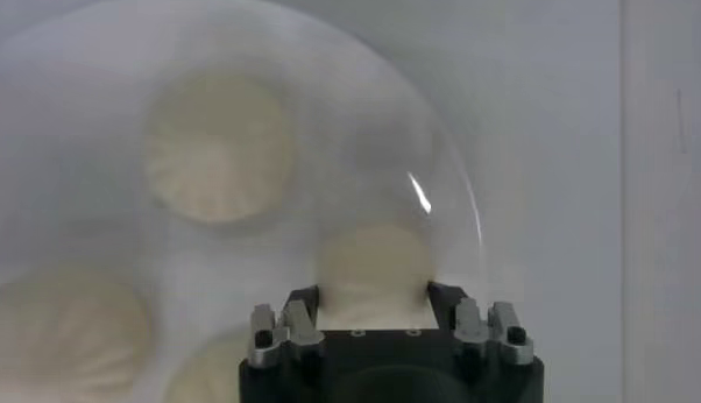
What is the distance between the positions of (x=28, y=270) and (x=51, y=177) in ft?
0.16

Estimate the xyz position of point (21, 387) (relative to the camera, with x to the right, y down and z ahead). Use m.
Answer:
(-0.162, 0.092, 0.191)

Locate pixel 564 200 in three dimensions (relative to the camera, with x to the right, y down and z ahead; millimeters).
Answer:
(171, 0, 302)

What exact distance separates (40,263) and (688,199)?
0.49 metres

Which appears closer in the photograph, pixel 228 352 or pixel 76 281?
pixel 76 281

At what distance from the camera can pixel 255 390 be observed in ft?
0.43

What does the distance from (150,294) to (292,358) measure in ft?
0.37

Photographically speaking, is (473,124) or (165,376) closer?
(165,376)

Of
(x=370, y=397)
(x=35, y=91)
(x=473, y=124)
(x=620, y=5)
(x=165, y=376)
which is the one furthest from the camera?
(x=620, y=5)

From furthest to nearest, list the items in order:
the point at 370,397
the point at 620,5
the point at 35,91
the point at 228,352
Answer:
the point at 620,5 > the point at 228,352 > the point at 35,91 > the point at 370,397

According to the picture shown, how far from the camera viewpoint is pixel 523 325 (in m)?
0.29

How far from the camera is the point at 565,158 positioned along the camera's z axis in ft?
0.99

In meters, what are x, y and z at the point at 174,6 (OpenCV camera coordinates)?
(-0.091, -0.101, 0.201)

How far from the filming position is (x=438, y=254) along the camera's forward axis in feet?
0.85

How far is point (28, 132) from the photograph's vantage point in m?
0.19

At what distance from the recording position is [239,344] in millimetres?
249

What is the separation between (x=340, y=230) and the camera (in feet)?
0.84

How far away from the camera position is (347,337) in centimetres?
15.9

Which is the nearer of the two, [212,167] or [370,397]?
[370,397]

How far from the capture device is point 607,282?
0.32 meters

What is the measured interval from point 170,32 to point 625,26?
1.163 feet

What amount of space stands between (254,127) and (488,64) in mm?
177

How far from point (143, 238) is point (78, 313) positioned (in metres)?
0.05
